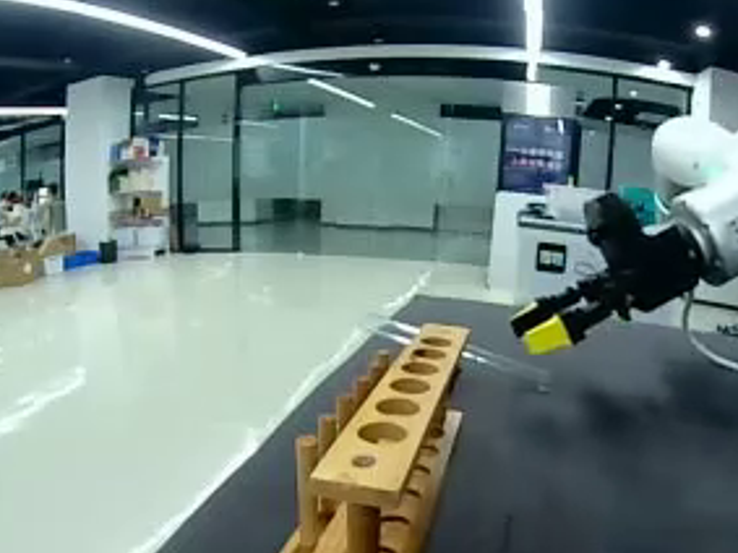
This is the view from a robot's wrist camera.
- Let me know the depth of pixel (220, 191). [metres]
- roughly 6.441 m
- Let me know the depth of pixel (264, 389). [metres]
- roughly 2.712 m
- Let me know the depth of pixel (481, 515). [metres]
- roughly 0.320 m
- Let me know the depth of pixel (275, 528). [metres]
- roughly 0.307 m
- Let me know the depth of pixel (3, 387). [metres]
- roughly 2.806 m
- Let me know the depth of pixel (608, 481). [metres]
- roughly 0.357 m
